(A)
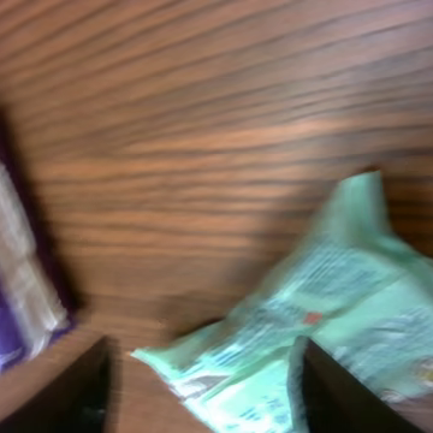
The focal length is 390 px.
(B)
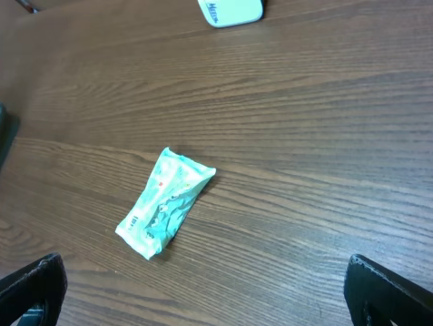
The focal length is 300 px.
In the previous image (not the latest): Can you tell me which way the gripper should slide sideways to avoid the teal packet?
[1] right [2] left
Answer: 2
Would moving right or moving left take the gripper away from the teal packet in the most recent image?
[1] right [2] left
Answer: 1
